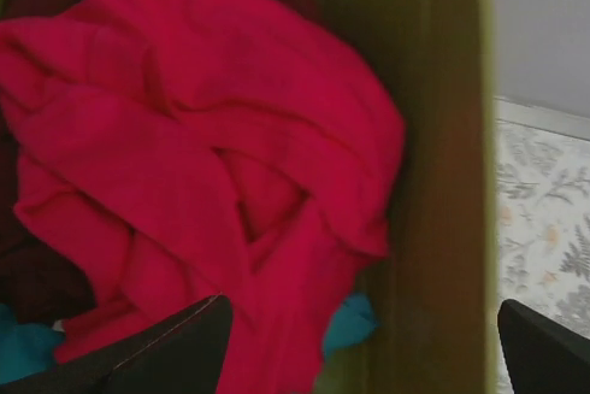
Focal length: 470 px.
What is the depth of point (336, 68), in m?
0.291
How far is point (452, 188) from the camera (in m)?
0.278
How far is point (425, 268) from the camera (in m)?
0.299
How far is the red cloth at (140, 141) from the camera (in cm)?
25.9
